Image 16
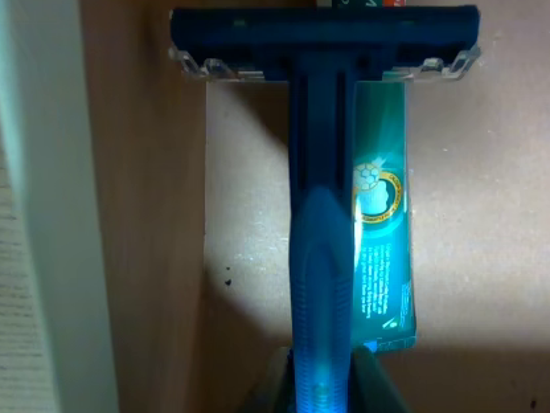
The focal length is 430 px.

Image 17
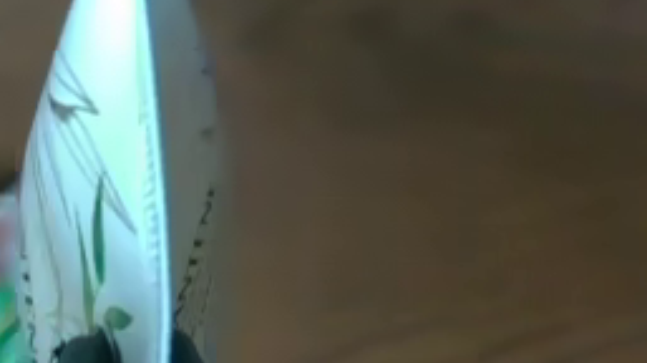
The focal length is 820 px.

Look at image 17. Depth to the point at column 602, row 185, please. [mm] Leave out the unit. 614
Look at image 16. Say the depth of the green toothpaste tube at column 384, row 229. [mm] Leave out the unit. 115
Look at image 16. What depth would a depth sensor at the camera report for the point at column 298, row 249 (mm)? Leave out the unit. 68
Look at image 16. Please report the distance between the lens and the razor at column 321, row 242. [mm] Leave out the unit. 67
